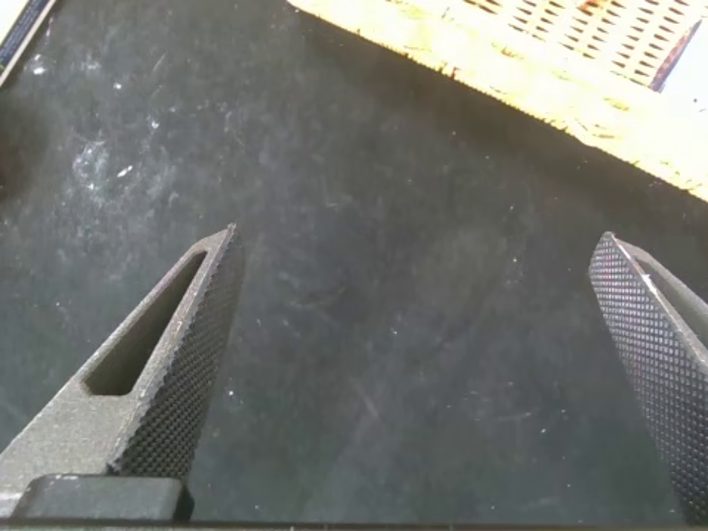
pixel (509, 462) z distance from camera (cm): 25.2
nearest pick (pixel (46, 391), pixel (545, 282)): pixel (545, 282)
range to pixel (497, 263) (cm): 26.0
